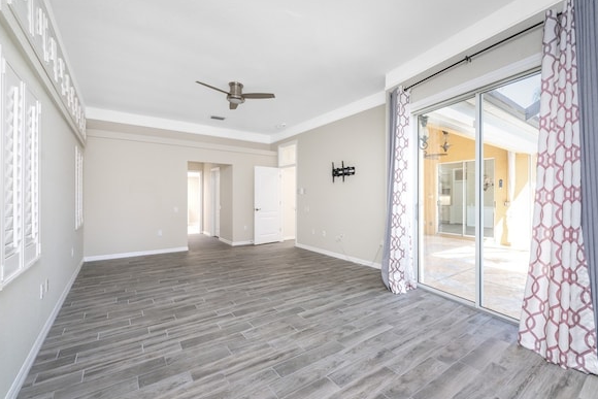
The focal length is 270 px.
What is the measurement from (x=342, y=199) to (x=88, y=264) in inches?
194

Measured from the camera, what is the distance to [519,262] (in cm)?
411

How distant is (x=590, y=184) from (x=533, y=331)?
1278 millimetres

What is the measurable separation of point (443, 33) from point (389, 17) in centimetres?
74

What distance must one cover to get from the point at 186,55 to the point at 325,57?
1768 millimetres

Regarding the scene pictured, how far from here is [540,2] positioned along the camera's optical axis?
221cm

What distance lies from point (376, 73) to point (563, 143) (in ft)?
8.20

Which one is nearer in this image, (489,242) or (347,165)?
(489,242)

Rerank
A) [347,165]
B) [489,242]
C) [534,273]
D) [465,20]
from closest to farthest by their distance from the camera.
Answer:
[534,273]
[465,20]
[489,242]
[347,165]

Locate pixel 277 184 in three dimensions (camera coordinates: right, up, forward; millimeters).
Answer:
(-577, 438, 7548)

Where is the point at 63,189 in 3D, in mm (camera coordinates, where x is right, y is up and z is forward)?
(-2758, 122, 3258)

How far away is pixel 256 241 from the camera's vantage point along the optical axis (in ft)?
23.7

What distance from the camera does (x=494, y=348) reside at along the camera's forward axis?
2.20 metres

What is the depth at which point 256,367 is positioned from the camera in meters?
2.03

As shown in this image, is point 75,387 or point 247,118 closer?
point 75,387

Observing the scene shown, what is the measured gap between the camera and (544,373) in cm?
189

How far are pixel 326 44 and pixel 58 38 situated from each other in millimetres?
2934

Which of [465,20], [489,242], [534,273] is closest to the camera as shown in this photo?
[534,273]

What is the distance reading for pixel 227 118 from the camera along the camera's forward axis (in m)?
6.09

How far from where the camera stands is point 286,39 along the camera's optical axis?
306 centimetres

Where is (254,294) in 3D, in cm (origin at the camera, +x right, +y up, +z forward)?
(-58, -124, 352)

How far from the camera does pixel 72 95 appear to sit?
3743 mm

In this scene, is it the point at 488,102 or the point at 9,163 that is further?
the point at 488,102
